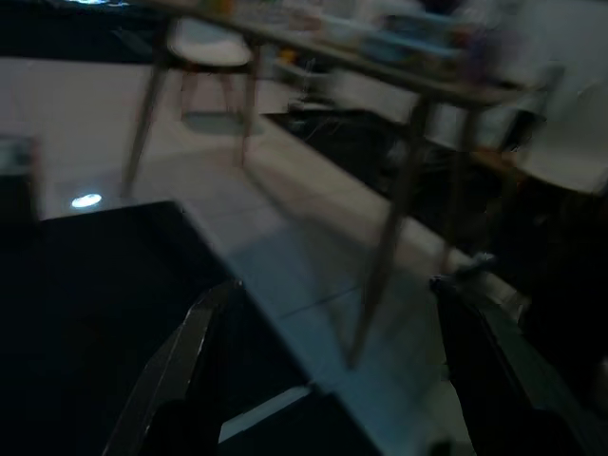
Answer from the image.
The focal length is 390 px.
> Estimate how far from the lens the point at (165, 36) is.
[A] 58.8 cm
[B] 92.0 cm
[C] 37.6 cm
[D] 143.9 cm
[B]
> Please report the distance between the lens and the point at (155, 84).
[A] 38.8 cm
[B] 98.4 cm
[C] 61.8 cm
[D] 156.8 cm
[B]
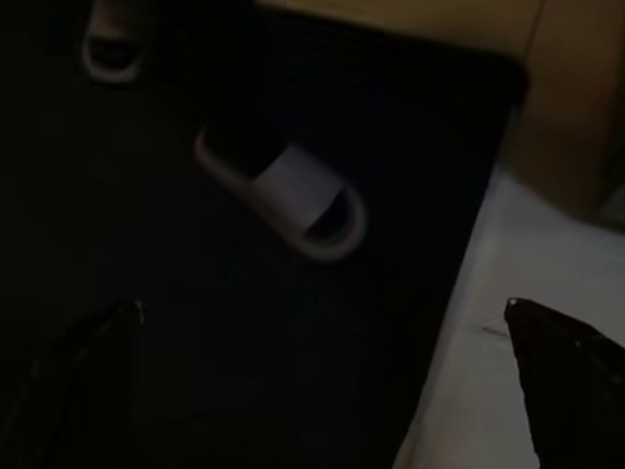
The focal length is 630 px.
> Estimate how far from the lens the point at (330, 218) is.
[A] 66.2 cm
[B] 312.2 cm
[C] 30.5 cm
[D] 143.7 cm
[A]
> Please report the distance between the lens and the point at (23, 426).
[A] 7.1 cm
[B] 3.9 cm
[A]
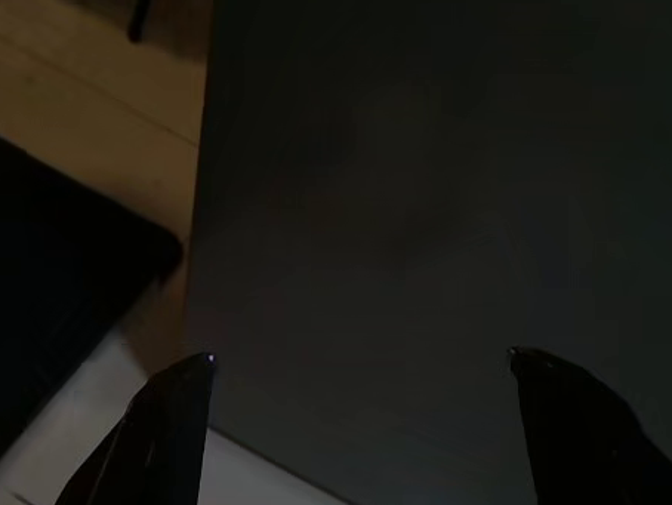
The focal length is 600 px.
> Estimate how far from the lens the point at (107, 468) is.
[A] 7.5 cm
[B] 2.5 cm
[C] 5.2 cm
[D] 3.6 cm
[A]
> Please report the distance between the lens and the point at (19, 139).
[A] 82.5 cm
[B] 41.0 cm
[C] 165.7 cm
[A]
